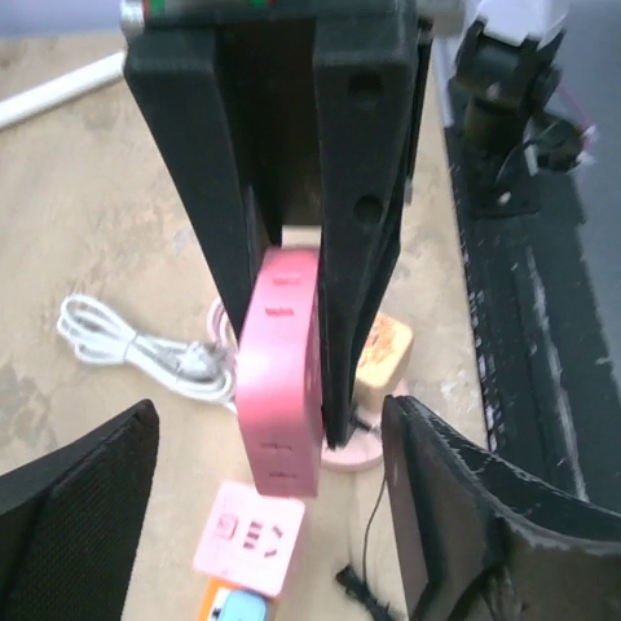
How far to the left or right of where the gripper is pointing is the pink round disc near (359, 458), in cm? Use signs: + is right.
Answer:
+4.8
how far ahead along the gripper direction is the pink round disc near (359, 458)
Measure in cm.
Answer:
12.6
